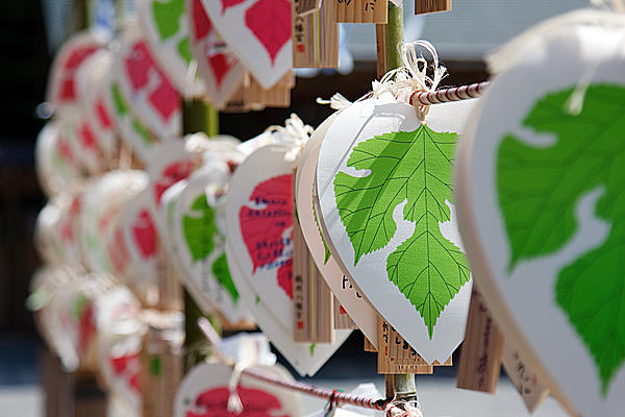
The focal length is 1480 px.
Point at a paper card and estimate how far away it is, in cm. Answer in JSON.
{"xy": [399, 216], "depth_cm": 70.7}
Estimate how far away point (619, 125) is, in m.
0.56
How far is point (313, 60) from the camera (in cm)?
80.8
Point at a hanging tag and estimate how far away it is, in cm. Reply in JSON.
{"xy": [309, 296], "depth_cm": 83.3}
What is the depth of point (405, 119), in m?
0.71
